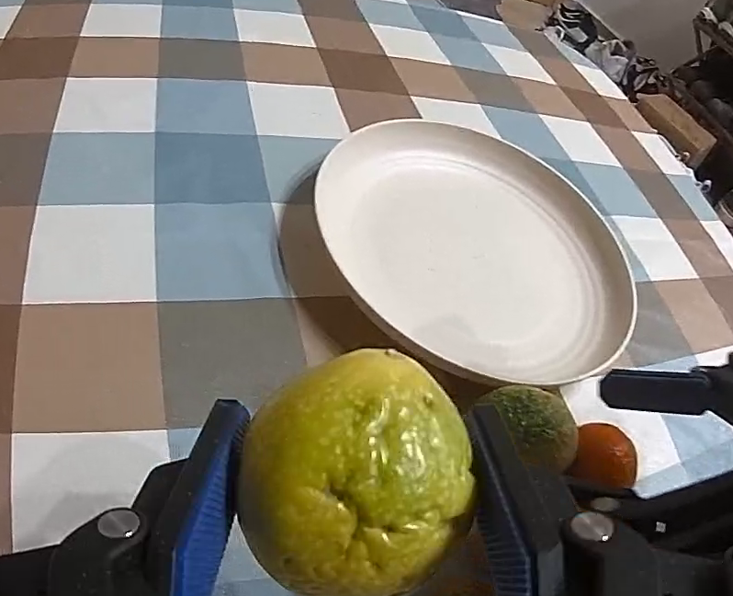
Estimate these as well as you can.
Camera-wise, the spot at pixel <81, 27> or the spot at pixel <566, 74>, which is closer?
The spot at pixel <81, 27>
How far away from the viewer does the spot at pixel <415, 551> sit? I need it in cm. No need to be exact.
Roughly 9 centimetres
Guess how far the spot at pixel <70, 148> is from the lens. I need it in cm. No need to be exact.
Roughly 34 centimetres
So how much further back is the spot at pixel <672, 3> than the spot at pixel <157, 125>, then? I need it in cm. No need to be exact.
Roughly 162 centimetres
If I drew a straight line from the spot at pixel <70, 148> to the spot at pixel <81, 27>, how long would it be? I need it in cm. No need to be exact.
Roughly 19 centimetres
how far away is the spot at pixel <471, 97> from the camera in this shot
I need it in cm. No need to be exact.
Roughly 54 centimetres
